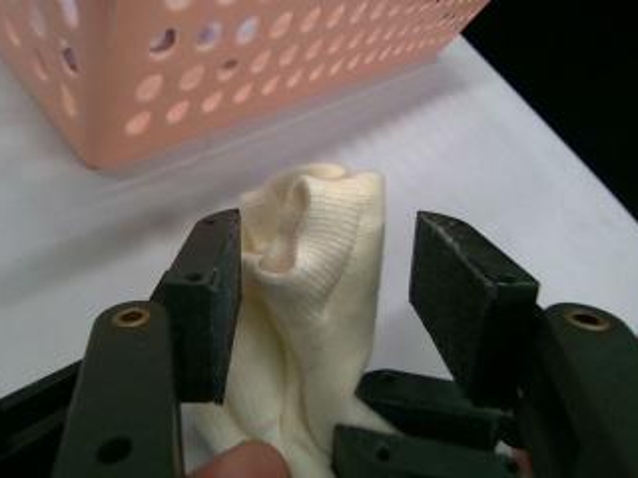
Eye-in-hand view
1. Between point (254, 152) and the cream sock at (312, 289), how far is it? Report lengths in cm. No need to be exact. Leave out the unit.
11
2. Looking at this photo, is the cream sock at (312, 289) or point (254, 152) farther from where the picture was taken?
point (254, 152)
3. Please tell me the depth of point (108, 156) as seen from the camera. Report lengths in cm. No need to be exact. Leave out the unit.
14
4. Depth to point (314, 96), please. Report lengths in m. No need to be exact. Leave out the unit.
0.21
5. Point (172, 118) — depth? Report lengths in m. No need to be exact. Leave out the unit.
0.14
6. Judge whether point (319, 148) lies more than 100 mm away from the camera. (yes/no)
Yes
